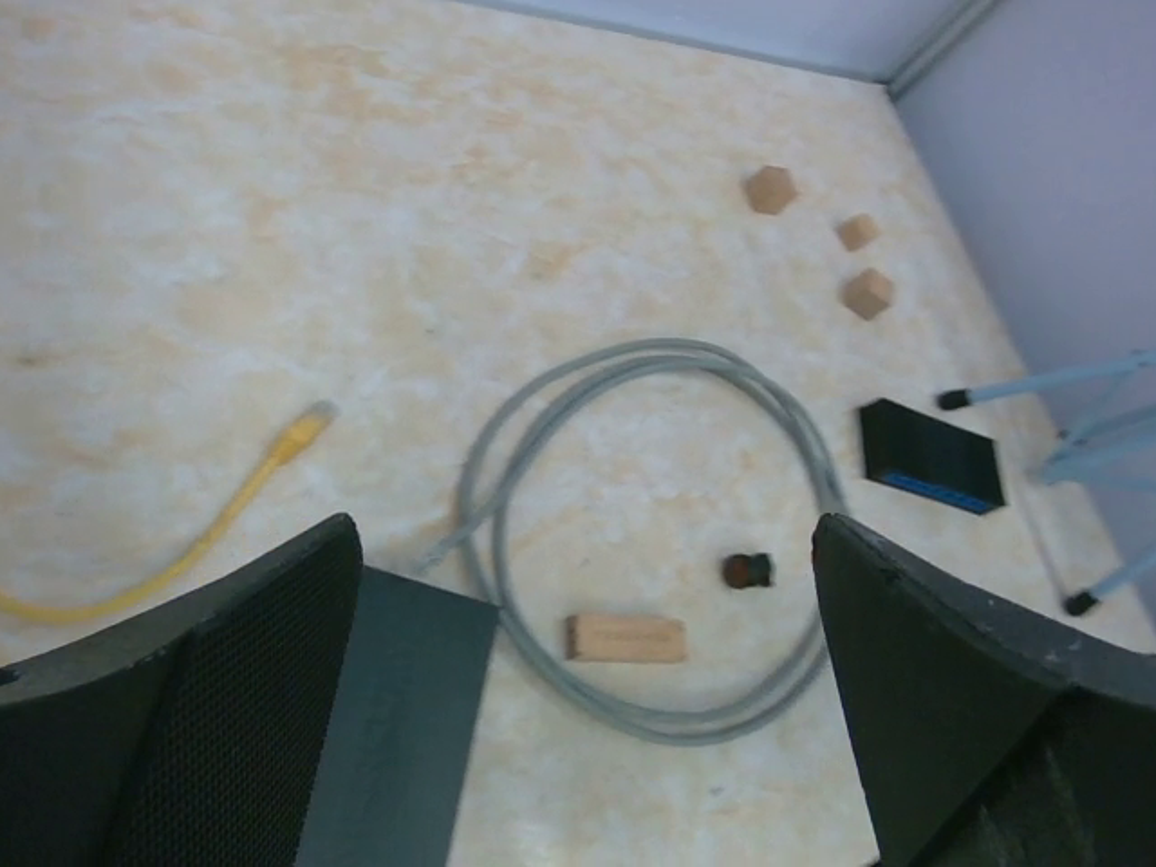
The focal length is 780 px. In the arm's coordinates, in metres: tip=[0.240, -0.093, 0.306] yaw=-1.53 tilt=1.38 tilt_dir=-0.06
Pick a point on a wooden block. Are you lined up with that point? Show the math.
Wooden block: at (609, 636)
Where the gripper would land, going straight down: (329, 724)
Gap right in the image ~ 0.151 m
Gap up in the image ~ 0.057 m
Image right, in the arm's axes = (cos(yaw), sin(yaw)) = (cos(-1.53), sin(-1.53)) = (0.041, -0.999)
Image up, in the arm's axes = (-sin(yaw), cos(yaw)) = (0.999, 0.041)
Move = gap right * image right + gap up * image up = 0.151 * (0.041, -0.999) + 0.057 * (0.999, 0.041) = (0.063, -0.149) m
Goal = tip + move = (0.240, -0.093) + (0.063, -0.149) = (0.303, -0.242) m
Distance to move = sqrt(0.063**2 + (-0.149)**2) = 0.162 m
Lined up (within 0.02 m)? 0.162 >= 0.02, so no
